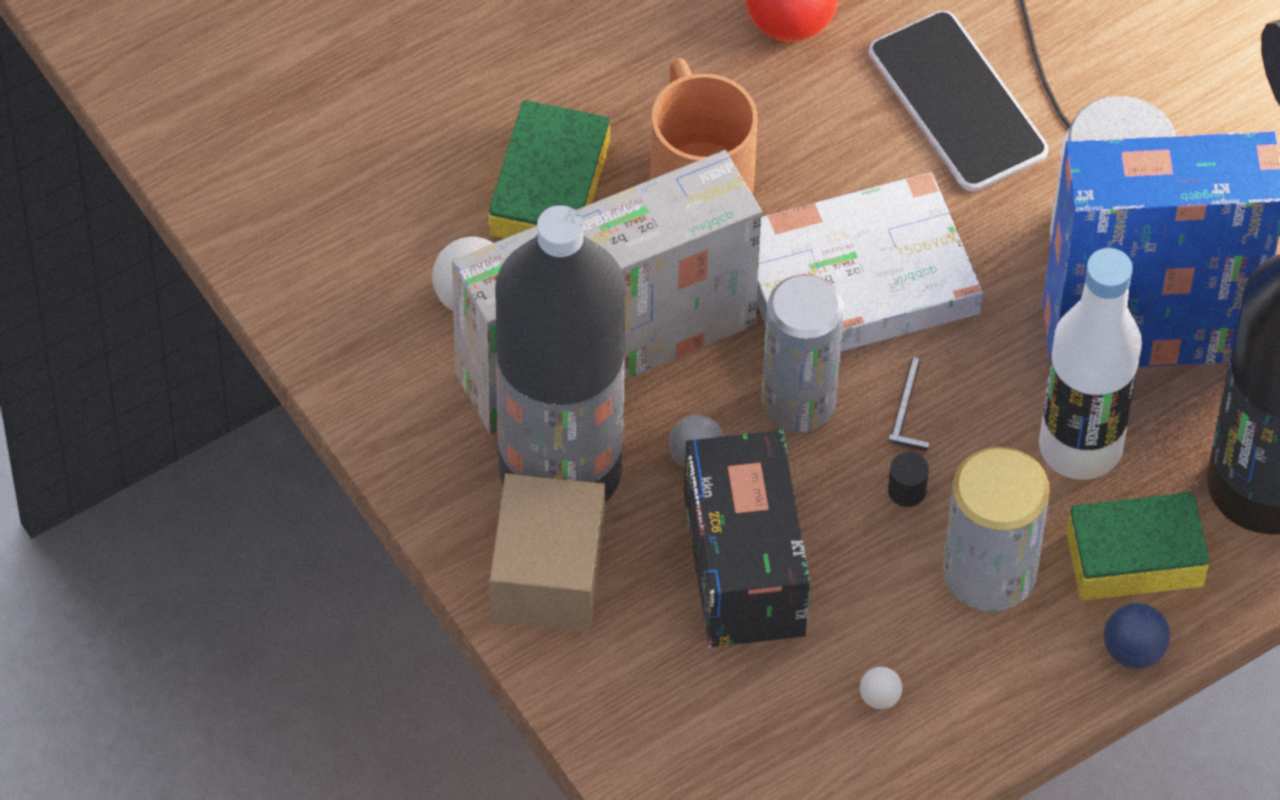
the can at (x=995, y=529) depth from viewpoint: 360 cm
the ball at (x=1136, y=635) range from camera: 364 cm
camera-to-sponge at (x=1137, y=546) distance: 369 cm
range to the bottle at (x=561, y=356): 355 cm
